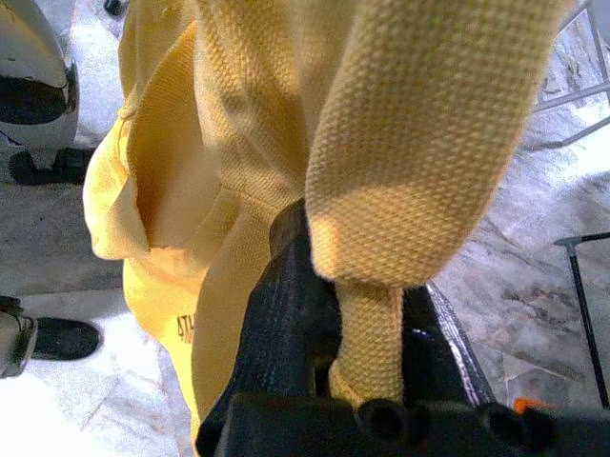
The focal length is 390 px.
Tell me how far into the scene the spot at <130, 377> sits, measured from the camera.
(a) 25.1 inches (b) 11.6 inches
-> a
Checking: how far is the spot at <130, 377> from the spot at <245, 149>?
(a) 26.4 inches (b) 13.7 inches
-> a
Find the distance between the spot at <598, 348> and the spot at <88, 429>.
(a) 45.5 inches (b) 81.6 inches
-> a
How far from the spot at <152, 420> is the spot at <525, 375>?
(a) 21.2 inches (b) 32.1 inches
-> b
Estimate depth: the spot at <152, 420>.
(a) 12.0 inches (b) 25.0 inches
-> b
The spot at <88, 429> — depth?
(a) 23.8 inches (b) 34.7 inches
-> a
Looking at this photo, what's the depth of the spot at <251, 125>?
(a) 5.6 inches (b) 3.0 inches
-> b
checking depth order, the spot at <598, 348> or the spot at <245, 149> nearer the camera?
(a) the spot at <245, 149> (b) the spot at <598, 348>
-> a
